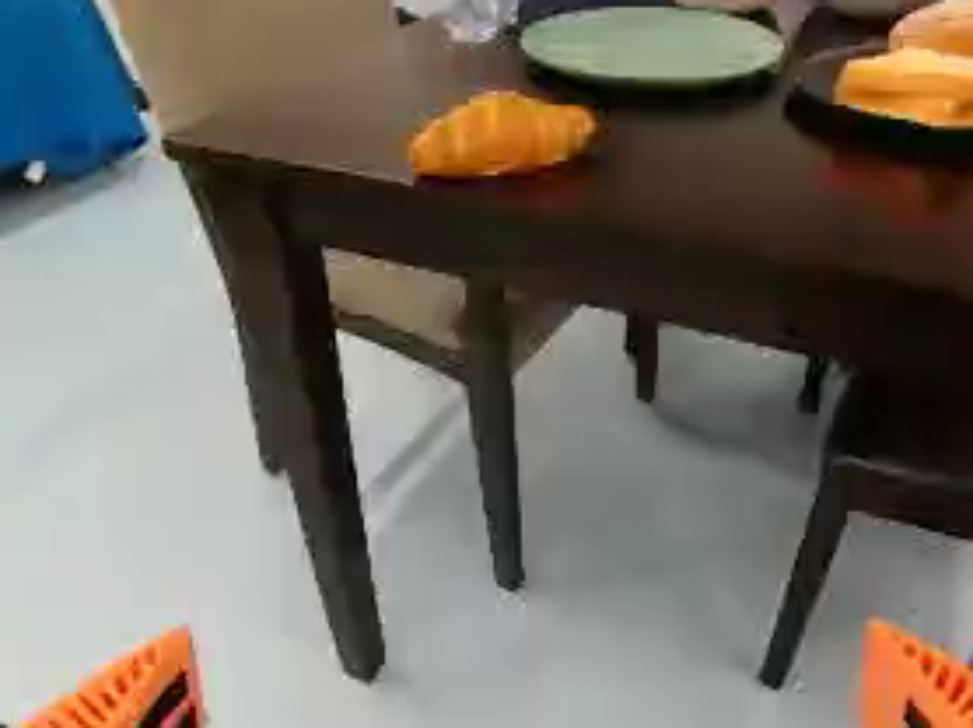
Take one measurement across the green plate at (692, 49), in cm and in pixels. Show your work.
Real size ≈ 24.7 cm
Endpoints: (526, 49), (782, 49)
Size in the image = 782 - 526 = 256 px
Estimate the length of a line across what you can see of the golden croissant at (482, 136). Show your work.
Real size ≈ 13.2 cm
Endpoints: (414, 136), (596, 136)
Size in the image = 596 - 414 = 182 px
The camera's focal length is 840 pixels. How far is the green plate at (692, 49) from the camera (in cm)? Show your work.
Depth = focal length * real size / size in the image = 840 * 24.7 / 256 = 81.0 cm
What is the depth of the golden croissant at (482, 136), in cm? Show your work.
Depth = focal length * real size / size in the image = 840 * 13.2 / 182 = 60.9 cm
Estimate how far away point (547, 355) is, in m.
1.652
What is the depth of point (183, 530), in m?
1.303
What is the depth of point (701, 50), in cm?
82.9
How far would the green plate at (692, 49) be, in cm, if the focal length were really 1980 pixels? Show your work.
Depth = focal length * real size / size in the image = 1980 * 24.7 / 256 = 191.0 cm
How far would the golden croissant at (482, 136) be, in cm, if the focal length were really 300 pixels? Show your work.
Depth = focal length * real size / size in the image = 300 * 13.2 / 182 = 21.8 cm
